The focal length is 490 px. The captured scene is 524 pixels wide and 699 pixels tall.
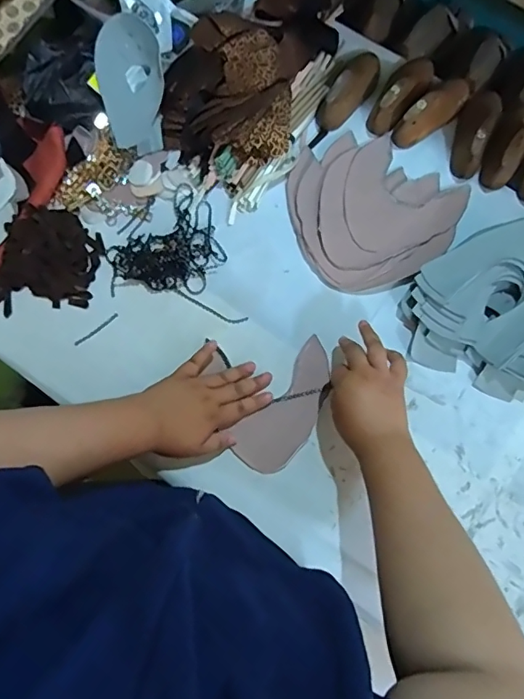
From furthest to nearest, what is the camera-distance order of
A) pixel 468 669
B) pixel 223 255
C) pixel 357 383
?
pixel 223 255
pixel 357 383
pixel 468 669

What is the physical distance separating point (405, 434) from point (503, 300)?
0.246 metres

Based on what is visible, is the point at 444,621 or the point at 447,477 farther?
the point at 447,477

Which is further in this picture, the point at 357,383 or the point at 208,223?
the point at 208,223

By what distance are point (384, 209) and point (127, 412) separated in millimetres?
436

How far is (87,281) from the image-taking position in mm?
661

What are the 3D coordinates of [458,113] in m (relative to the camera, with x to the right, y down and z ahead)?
(0.283, -0.339, 0.709)

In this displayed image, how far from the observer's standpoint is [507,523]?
0.593 metres

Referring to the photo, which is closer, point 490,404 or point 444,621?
point 444,621

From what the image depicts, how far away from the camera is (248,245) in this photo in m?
0.682

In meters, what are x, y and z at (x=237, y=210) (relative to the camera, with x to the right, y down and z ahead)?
(-0.035, -0.194, 0.688)

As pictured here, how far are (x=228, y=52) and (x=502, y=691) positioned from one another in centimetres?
73.9

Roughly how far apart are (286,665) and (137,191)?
0.611 metres

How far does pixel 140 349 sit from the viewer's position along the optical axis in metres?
0.642

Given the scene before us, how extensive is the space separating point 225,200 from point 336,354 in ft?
0.868

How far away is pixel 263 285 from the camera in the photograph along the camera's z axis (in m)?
0.666

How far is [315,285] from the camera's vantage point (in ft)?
2.168

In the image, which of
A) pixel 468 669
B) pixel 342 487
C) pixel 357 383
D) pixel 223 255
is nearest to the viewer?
pixel 468 669

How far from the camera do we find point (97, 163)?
2.246 ft

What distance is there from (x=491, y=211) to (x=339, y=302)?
9.89 inches

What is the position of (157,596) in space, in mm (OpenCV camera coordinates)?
(-54, 128, 256)

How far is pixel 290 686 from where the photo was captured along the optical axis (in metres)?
0.244

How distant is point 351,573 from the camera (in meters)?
0.566
